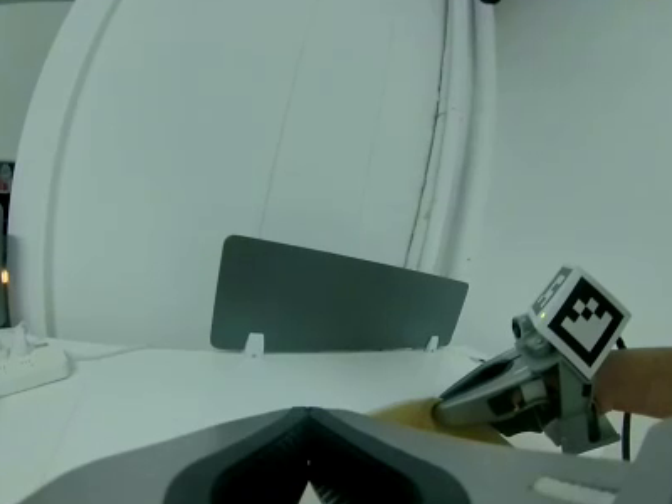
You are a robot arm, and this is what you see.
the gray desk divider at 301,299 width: 23.4 centimetres
